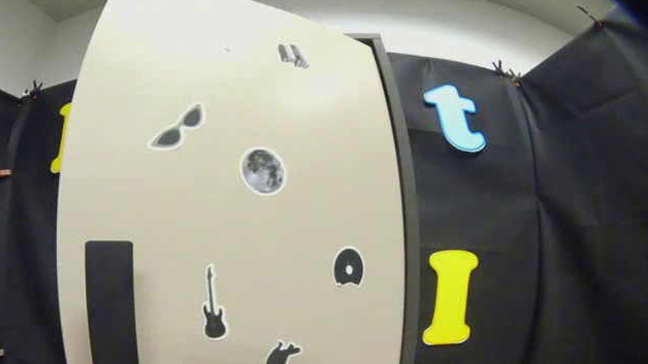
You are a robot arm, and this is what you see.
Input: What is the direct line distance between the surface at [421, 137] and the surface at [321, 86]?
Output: The surface at [421, 137] and the surface at [321, 86] are 77.1 centimetres apart.
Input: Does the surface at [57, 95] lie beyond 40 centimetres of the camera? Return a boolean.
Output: true
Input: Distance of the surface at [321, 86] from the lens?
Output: The z-distance from the camera to the surface at [321, 86] is 40.9 centimetres.
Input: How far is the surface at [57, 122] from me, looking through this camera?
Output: The depth of the surface at [57, 122] is 99.2 centimetres.
